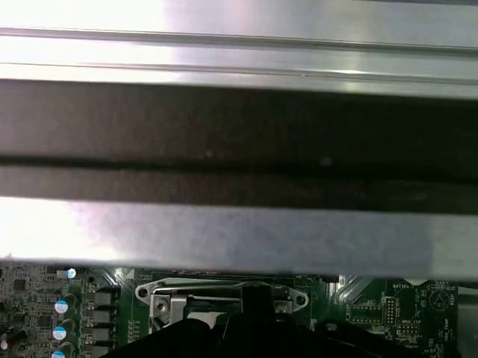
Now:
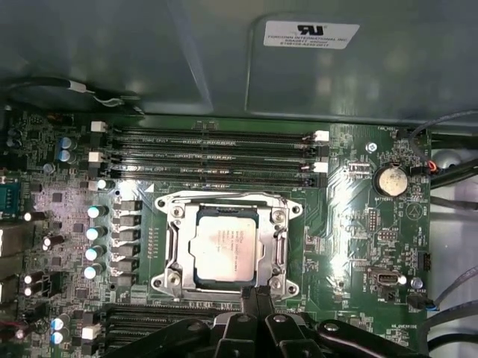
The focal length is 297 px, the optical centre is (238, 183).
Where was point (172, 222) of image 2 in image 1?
[155, 318]
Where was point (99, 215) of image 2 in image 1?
[69, 307]
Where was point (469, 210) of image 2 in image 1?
out of view
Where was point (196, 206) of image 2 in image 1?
[184, 299]
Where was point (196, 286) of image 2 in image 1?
out of view
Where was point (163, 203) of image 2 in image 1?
[145, 292]
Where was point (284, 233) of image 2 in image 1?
hidden
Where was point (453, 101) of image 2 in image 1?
out of view
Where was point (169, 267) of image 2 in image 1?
out of view
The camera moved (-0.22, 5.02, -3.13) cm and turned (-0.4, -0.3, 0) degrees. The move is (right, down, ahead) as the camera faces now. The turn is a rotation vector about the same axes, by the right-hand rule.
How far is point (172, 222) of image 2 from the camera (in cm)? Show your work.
Same point in image 1: (155, 318)
Lens distortion: small
Corrected for the turn = (155, 318) rotated by (0.4, 0.3, 0) degrees = (157, 315)
Disparity in y = 315 - 222 = 93 px
Pixels from centre = 315 - 183 = 132 px
Depth = (focal length * move down - pixels from centre * move ahead) / disparity = (297 * 5.02 - 132 * (-3.13)) / 93 = (1490.94 - (-413.16)) / 93 = 1904.1 / 93 = 20.5 cm
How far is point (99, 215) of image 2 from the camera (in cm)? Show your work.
Same point in image 1: (69, 307)
Lens distortion: small
Corrected for the turn = (69, 307) rotated by (0.4, 0.3, 0) degrees = (72, 304)
Disparity in y = 304 - 215 = 89 px
Pixels from centre = 304 - 183 = 121 px
Depth = (focal length * move down - pixels from centre * move ahead) / disparity = (297 * 5.02 - 121 * (-3.13)) / 89 = (1490.94 - (-378.73)) / 89 = 1869.67 / 89 = 21.0 cm
